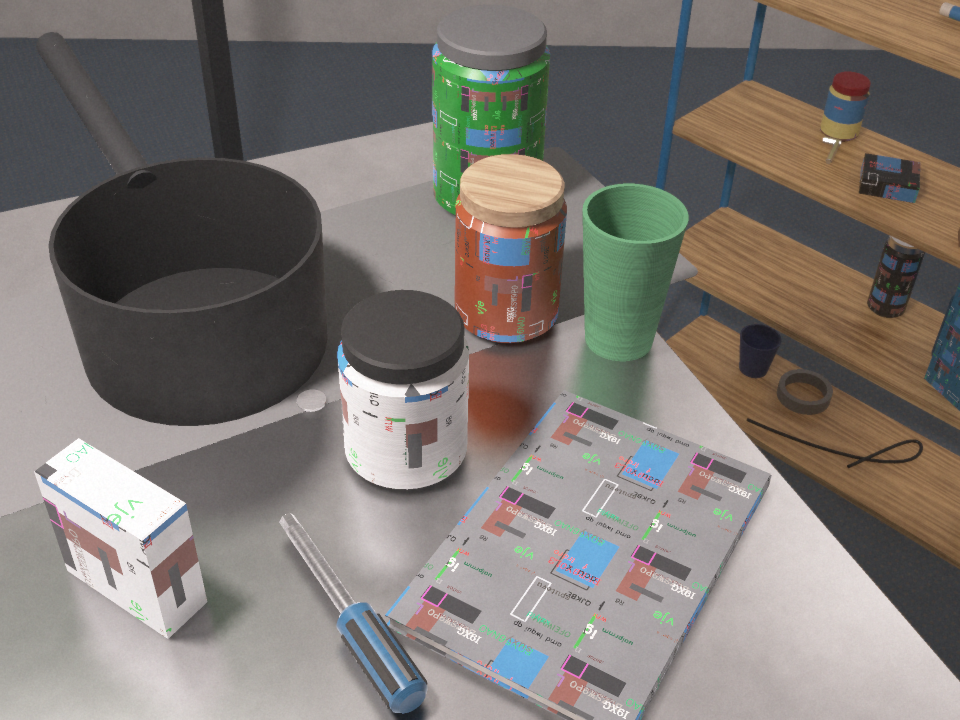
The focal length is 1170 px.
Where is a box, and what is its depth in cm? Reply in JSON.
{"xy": [123, 536], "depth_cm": 58.3}
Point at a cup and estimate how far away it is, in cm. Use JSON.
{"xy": [628, 266], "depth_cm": 74.0}
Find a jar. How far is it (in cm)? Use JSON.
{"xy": [486, 91], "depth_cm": 84.0}
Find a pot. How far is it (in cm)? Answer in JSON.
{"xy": [186, 263], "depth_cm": 85.7}
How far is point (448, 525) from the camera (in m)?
0.69
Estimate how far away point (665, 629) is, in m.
0.63
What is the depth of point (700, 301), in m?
2.37
